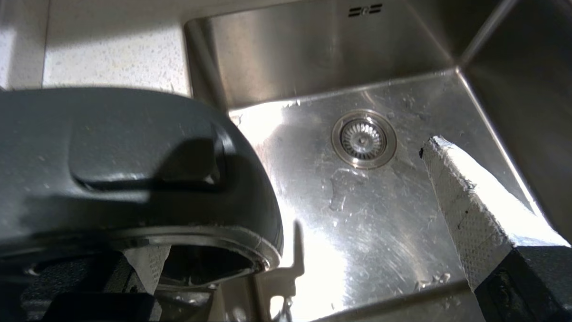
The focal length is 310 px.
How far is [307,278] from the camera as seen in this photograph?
0.456m

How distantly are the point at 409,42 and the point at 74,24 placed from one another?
46.7cm

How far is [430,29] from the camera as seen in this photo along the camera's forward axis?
0.472 metres

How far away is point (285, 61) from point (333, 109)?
147mm

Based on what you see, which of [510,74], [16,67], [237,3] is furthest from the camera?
[510,74]

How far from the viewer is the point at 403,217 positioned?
0.498m

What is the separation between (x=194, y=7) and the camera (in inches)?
15.44

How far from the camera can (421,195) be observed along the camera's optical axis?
0.515 metres

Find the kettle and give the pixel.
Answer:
(117,170)

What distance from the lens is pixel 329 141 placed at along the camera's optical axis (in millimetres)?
553

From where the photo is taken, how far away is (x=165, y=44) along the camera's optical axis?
0.360 m

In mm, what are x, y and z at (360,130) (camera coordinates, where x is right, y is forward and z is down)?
(134, 565, -56)

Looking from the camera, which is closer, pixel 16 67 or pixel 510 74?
pixel 16 67

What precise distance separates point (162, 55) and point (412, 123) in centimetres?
43.7

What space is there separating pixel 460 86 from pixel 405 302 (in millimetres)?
401

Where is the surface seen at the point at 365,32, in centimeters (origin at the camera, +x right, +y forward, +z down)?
(11.7, 45.5, -18.8)

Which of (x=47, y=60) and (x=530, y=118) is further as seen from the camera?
(x=530, y=118)

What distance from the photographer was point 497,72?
0.513 meters
